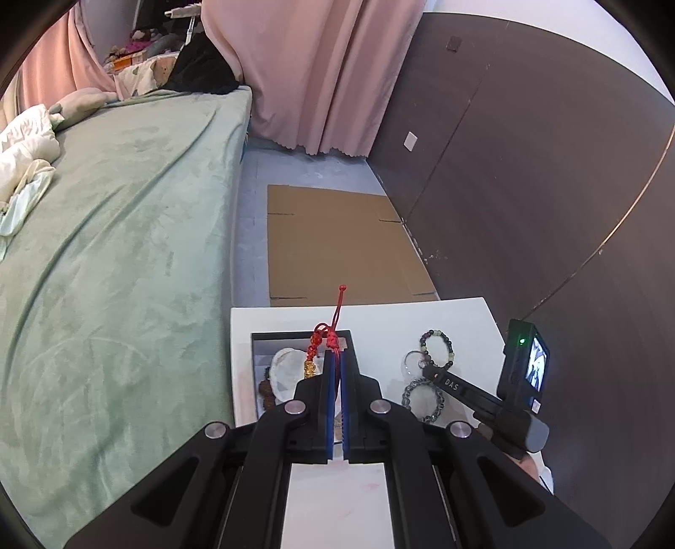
Tell me: point x=208, y=184 or point x=370, y=123, which is nearer the camera?

point x=208, y=184

Point to any box, then give the depth in millimetres. Write "not visible" for anything that's not in the picture.

x=295, y=336, 259 mm

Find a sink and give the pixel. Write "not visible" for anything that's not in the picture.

not visible

